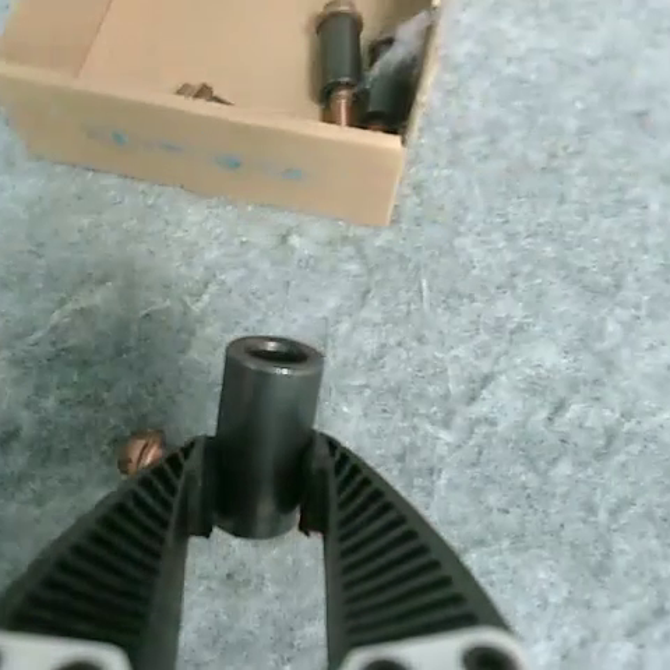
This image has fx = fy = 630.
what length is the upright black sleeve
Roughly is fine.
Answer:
41 millimeters
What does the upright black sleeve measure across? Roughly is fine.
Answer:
19 millimeters
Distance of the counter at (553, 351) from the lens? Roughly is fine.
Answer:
225 millimeters
